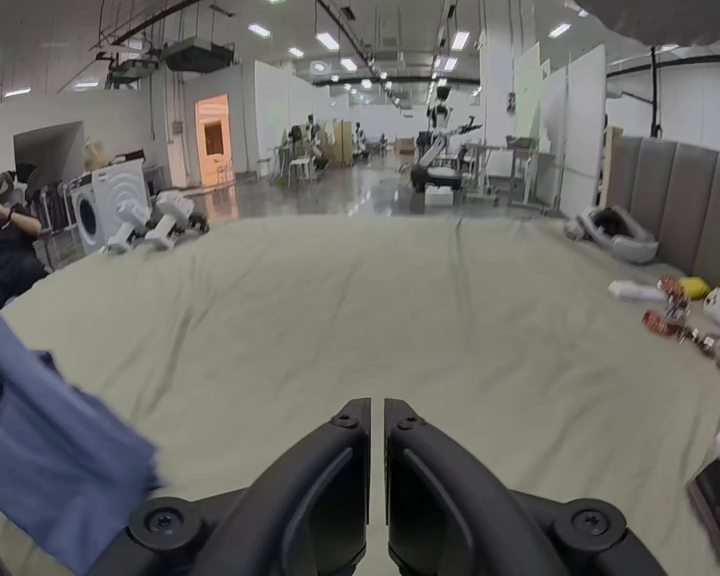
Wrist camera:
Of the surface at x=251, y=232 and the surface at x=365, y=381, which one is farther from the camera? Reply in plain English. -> The surface at x=251, y=232.
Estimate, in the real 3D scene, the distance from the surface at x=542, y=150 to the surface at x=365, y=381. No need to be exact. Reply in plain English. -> Estimated: 382 centimeters.
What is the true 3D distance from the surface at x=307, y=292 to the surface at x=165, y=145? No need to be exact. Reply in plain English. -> Best guess: 780 centimeters.
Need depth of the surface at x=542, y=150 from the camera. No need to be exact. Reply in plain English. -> About 290 centimeters from the camera.
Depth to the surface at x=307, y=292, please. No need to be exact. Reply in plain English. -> Depth: 52 centimeters.
